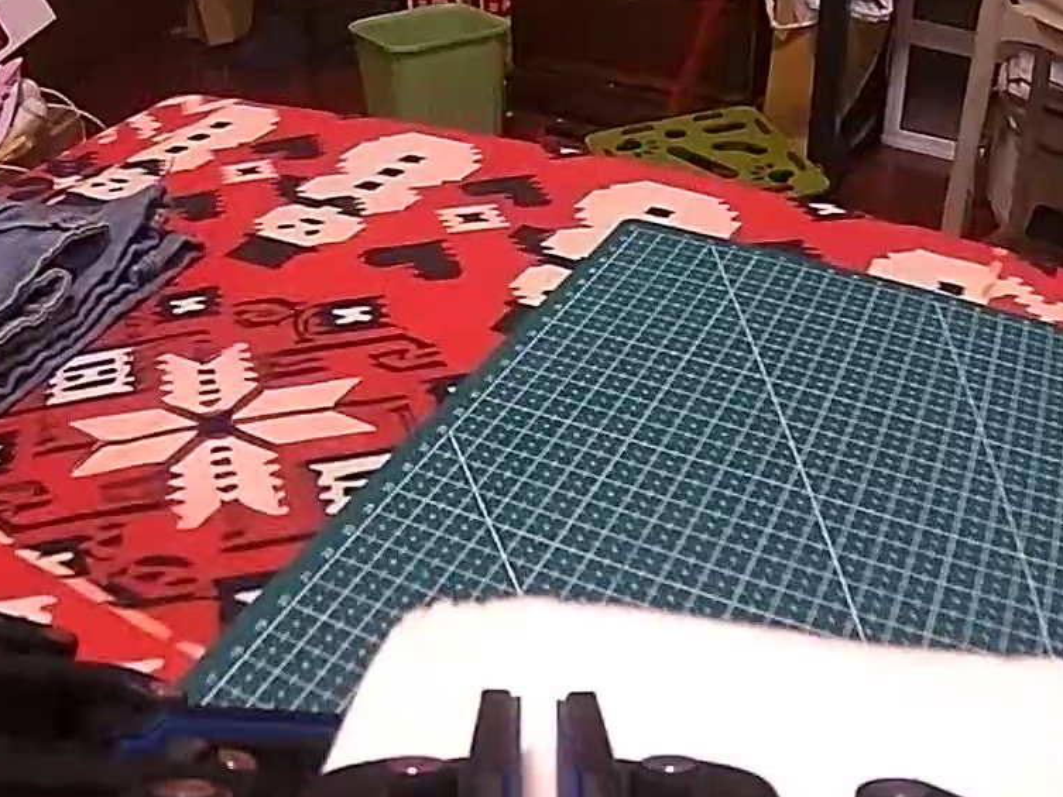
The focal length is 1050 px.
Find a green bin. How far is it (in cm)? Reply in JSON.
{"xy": [434, 65], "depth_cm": 160.2}
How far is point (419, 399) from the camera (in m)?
0.34
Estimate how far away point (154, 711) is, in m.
0.18
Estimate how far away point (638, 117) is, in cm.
174.6
